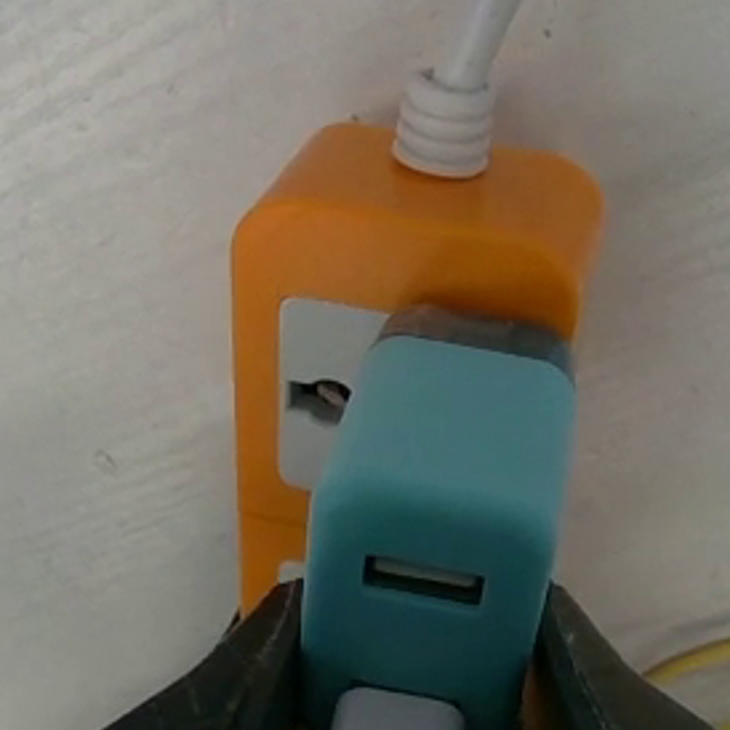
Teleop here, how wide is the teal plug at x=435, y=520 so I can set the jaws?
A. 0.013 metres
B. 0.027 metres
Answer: B
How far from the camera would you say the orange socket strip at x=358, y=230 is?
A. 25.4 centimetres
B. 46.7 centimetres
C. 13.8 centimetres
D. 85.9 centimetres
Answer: C
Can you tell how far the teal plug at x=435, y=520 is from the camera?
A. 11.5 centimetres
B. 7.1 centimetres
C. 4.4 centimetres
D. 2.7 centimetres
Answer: A
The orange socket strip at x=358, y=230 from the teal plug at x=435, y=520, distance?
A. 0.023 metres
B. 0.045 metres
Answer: B
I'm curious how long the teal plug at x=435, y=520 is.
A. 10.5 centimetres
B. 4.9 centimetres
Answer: B
